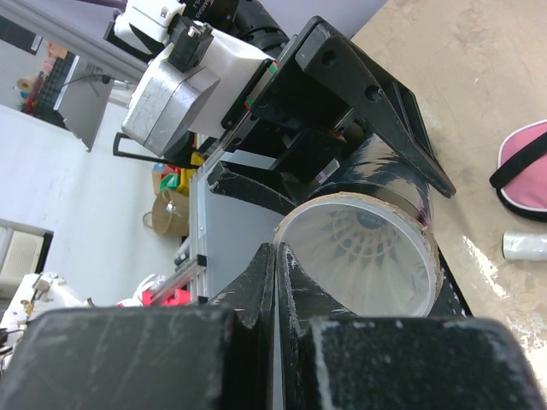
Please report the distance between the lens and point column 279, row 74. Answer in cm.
about 17.7 cm
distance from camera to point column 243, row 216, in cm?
about 76.8 cm
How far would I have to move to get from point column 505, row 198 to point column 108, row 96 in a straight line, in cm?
about 117.4 cm
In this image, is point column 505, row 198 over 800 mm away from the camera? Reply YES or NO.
NO
